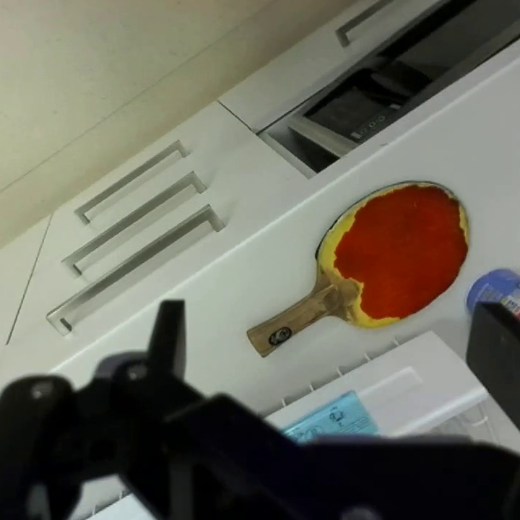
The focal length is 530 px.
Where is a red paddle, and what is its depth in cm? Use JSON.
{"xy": [404, 245], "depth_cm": 53.9}
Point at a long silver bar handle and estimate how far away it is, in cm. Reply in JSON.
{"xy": [129, 273], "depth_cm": 63.0}
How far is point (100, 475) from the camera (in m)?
0.115
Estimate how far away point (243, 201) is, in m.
0.663
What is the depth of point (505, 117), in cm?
51.3
